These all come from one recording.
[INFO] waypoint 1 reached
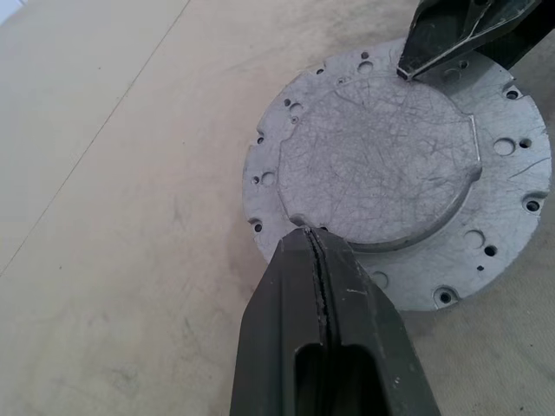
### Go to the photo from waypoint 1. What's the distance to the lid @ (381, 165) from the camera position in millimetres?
It's roughly 109 millimeters from the lens.

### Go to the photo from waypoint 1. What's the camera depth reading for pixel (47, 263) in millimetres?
Maybe 211 millimeters.

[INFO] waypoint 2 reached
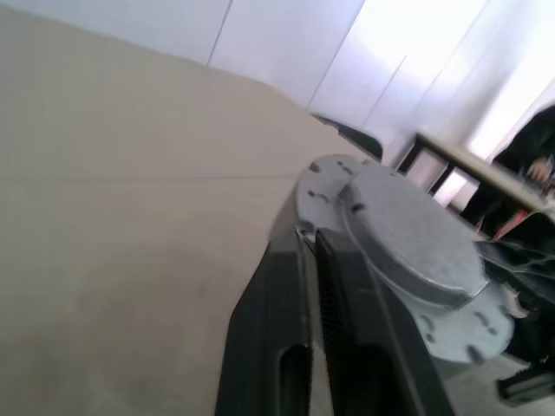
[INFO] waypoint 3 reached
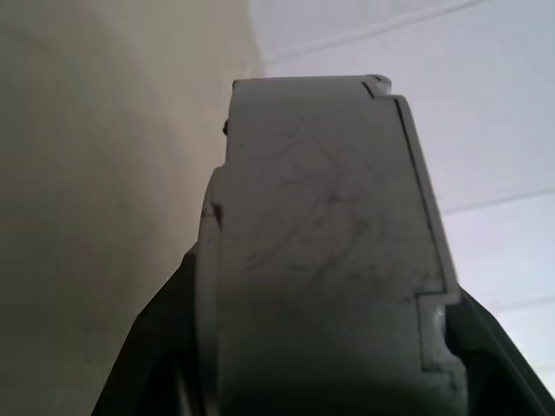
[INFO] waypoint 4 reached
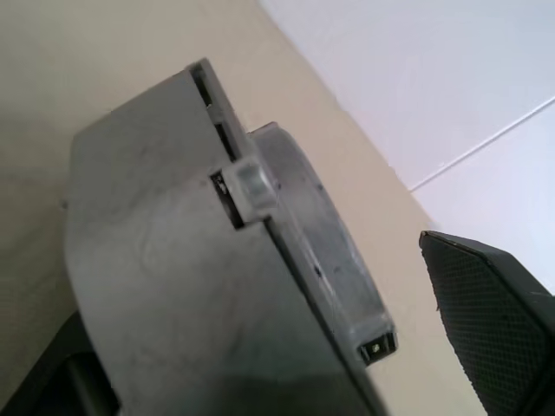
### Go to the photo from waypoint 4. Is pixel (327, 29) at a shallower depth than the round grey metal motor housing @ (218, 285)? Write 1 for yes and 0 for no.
0

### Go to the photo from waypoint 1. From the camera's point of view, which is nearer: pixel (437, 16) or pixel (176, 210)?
Pixel (437, 16) sits closer.

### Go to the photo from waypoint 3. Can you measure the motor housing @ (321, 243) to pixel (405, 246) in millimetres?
Straight line: 15 millimeters.

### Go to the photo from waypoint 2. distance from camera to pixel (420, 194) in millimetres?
I'd estimate 143 millimeters.

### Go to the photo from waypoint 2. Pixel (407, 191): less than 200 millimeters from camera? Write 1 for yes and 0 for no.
1

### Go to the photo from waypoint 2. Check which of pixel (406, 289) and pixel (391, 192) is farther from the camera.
That would be pixel (391, 192).

